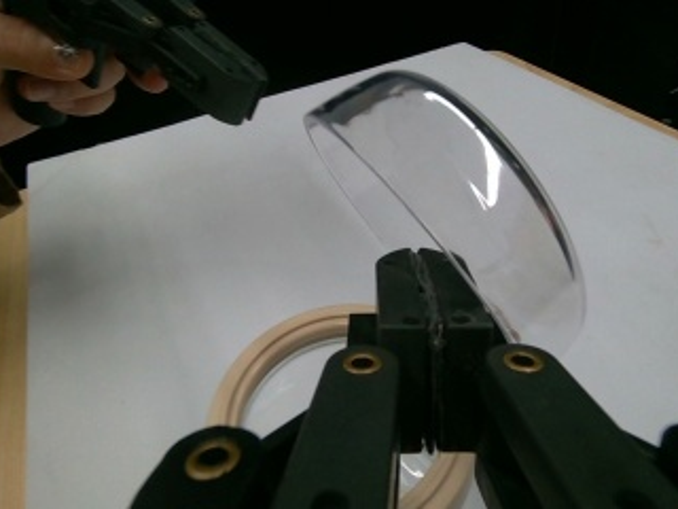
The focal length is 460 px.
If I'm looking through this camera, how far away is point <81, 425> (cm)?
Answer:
24.5cm
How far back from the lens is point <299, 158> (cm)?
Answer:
40.4cm
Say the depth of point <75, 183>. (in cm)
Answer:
41.4cm
